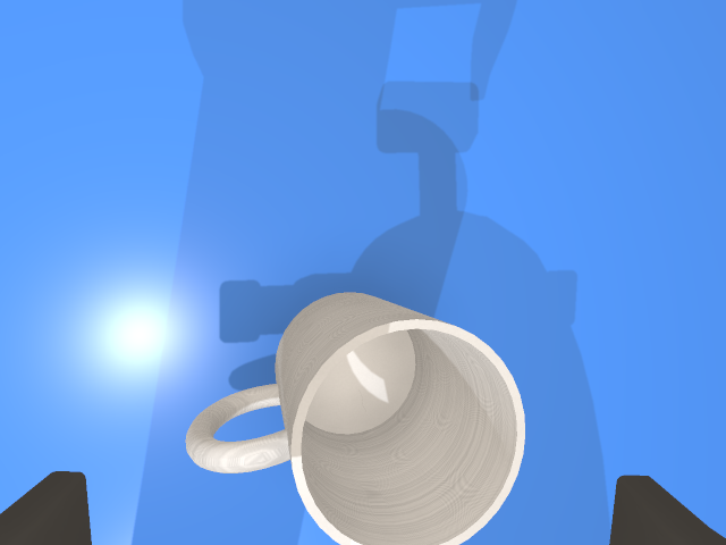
Give the depth of the mug at (380, 424) relative to the camera.
a. 13.2 centimeters
b. 27.1 centimeters
c. 55.9 centimeters
d. 6.4 centimeters
-> b.
Find the distance between pixel (627, 119) and the camera.
a. 30.0 centimeters
b. 10.2 centimeters
c. 51.5 centimeters
d. 17.5 centimeters
-> a.
Identify whichever of pixel (369, 495) and pixel (429, 386) lies farther from the camera.
a. pixel (369, 495)
b. pixel (429, 386)
-> b.
i need the depth for pixel (106, 403)
a. 24.6 centimeters
b. 39.0 centimeters
-> a.
Work out how far pixel (619, 225) is from the camera's viewpoint.
a. 30.2 centimeters
b. 21.5 centimeters
-> a.
What is the depth value of pixel (126, 400)?
a. 24.8 centimeters
b. 52.2 centimeters
-> a.
Tell me the distance from the viewpoint to pixel (496, 124).
a. 28.3 centimeters
b. 14.1 centimeters
-> a.
